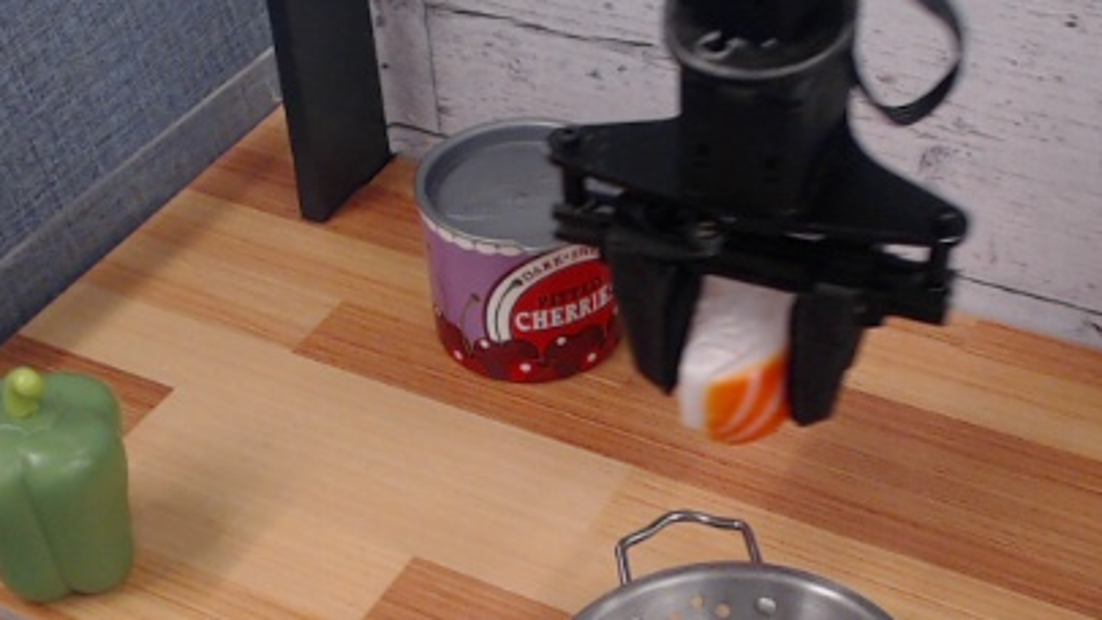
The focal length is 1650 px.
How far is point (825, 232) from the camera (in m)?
0.38
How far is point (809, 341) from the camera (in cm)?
39.7
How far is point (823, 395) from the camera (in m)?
0.41
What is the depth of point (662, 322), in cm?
41.1
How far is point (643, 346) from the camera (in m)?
0.42
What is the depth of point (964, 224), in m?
0.37
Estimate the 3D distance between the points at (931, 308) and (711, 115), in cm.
7.1
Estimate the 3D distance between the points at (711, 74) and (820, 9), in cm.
2.6
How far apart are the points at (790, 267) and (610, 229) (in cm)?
4.4
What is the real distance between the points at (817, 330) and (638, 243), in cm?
4.8
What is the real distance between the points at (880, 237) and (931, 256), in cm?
1.4
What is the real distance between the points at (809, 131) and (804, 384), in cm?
7.0
